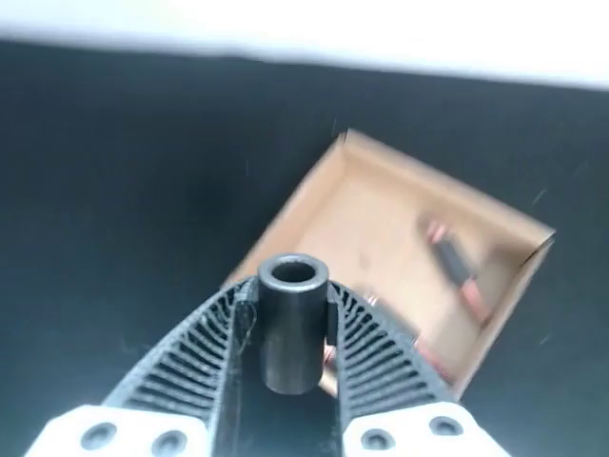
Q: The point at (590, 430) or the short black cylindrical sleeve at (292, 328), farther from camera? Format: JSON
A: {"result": "point at (590, 430)"}
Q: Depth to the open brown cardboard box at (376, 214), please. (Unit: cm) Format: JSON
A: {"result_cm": 36.1}
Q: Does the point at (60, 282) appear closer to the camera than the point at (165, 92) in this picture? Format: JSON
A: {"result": true}
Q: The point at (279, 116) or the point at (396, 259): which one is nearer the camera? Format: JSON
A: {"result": "point at (396, 259)"}
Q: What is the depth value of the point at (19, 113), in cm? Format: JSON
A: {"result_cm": 48.9}
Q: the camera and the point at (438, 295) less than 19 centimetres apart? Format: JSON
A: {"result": false}
